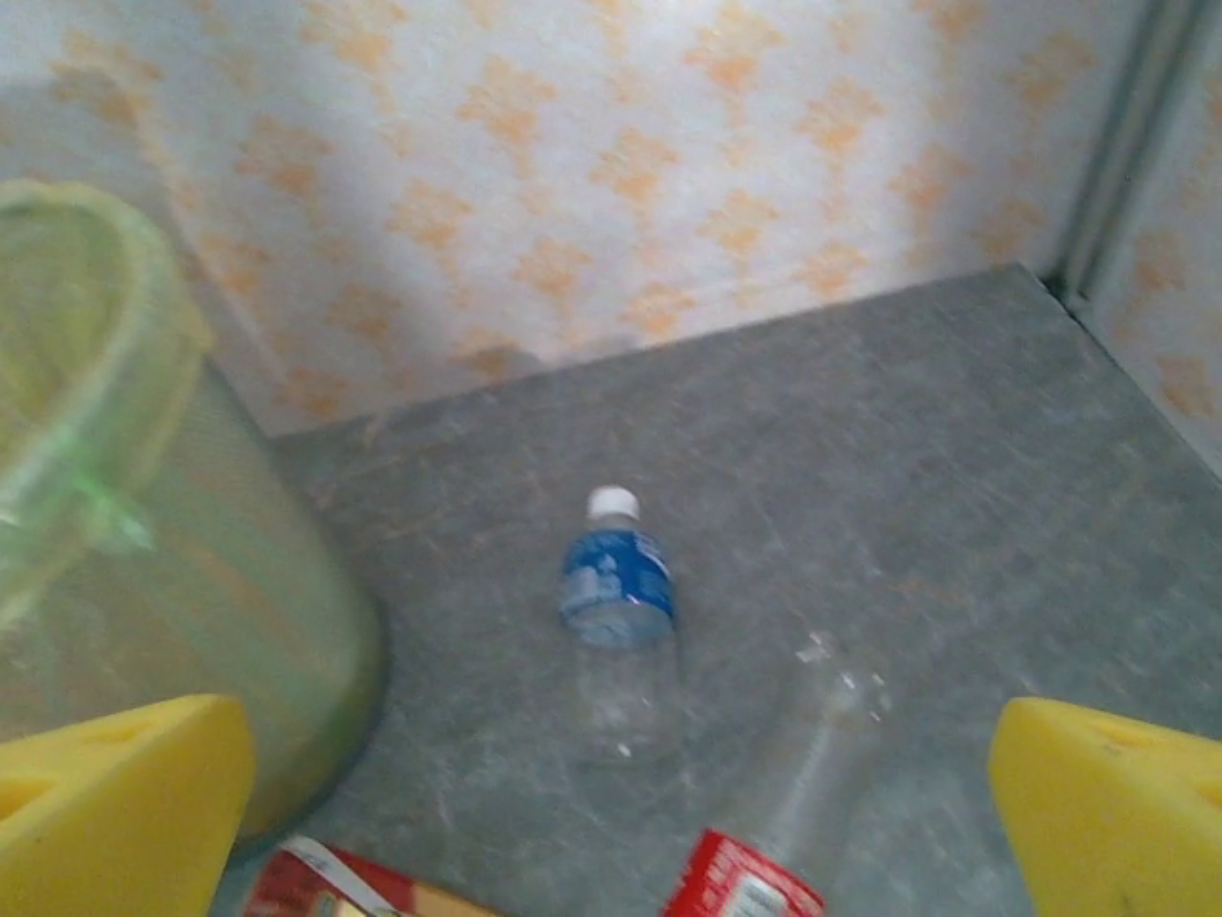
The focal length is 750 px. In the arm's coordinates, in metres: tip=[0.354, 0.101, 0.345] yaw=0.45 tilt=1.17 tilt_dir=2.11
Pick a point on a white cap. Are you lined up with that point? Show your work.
White cap: at (608, 501)
Spot straight below the gripper: below the image
Offset right in the image ≈ -0.062 m
Offset up in the image ≈ 0.249 m
Image right, in the arm's axes = (cos(yaw), sin(yaw)) = (cos(0.45), sin(0.45)) = (0.900, 0.435)
Image up, in the arm's axes = (-sin(yaw), cos(yaw)) = (-0.435, 0.900)
Move = offset right * image right + offset up * image up = -0.062 * (0.900, 0.435) + 0.249 * (-0.435, 0.900) = (-0.164, 0.197) m
Target = tip + move = (0.354, 0.101) + (-0.164, 0.197) = (0.190, 0.298) m
Distance to move = sqrt((-0.164)^2 + 0.197^2) = 0.256 m
Lined up (within 0.02 m)? 0.256 >= 0.02, so no
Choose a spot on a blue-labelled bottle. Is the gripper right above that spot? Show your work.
Blue-labelled bottle: at (617, 606)
Spot straight below the gripper: below the image
Offset right in the image ≈ -0.053 m
Offset up in the image ≈ 0.167 m
Image right, in the arm's axes = (cos(yaw), sin(yaw)) = (cos(0.45), sin(0.45)) = (0.900, 0.435)
Image up, in the arm's axes = (-sin(yaw), cos(yaw)) = (-0.435, 0.900)
Move = offset right * image right + offset up * image up = -0.053 * (0.900, 0.435) + 0.167 * (-0.435, 0.900) = (-0.120, 0.127) m
Target = tip + move = (0.354, 0.101) + (-0.120, 0.127) = (0.234, 0.228) m
Distance to move = sqrt((-0.120)^2 + 0.127^2) = 0.175 m
Lined up (within 0.02 m)? 0.175 >= 0.02, so no
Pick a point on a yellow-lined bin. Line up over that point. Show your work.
Yellow-lined bin: at (167, 572)
Spot straight below the gripper: below the image
Offset right in the image ≈ -0.195 m
Offset up in the image ≈ 0.112 m
Image right, in the arm's axes = (cos(yaw), sin(yaw)) = (cos(0.45), sin(0.45)) = (0.900, 0.435)
Image up, in the arm's axes = (-sin(yaw), cos(yaw)) = (-0.435, 0.900)
Move = offset right * image right + offset up * image up = -0.195 * (0.900, 0.435) + 0.112 * (-0.435, 0.900) = (-0.224, 0.016) m
Target = tip + move = (0.354, 0.101) + (-0.224, 0.016) = (0.130, 0.117) m
Distance to move = sqrt((-0.224)^2 + 0.016^2) = 0.225 m
Already lined up (within 0.02 m)? 0.225 >= 0.02, so no
